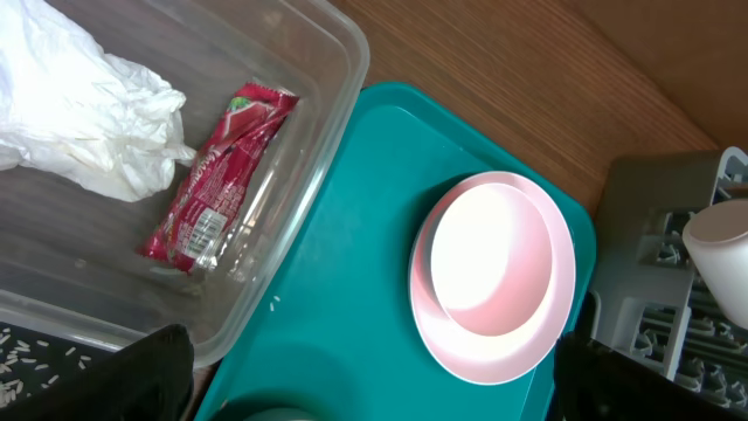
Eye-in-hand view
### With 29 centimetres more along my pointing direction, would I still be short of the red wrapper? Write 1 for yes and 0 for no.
0

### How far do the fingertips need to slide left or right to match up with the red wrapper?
left 10.7 centimetres

